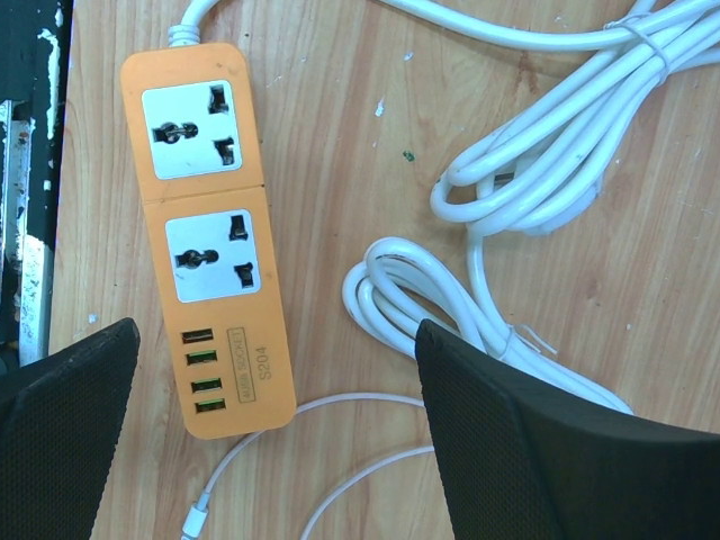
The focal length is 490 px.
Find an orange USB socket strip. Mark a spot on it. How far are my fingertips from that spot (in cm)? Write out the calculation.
Where the fingertips would meet: at (275, 331), depth ≈ 14.9 cm
Orange USB socket strip: at (185, 83), depth ≈ 18.2 cm
Ahead = object depth - fingertip depth = 18.2 - 14.9 = 3.3 cm
Right of the fingertips ≈ -3.5 cm
Down from the fingertips ≈ -8.9 cm
Distance = sqrt(ahead^2 + right^2 + down^2) = sqrt(3.3^2 + (-3.5)^2 + (-8.9)^2) = 10.1 cm
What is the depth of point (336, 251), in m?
0.229
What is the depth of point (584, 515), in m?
0.062
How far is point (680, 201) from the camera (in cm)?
23.8
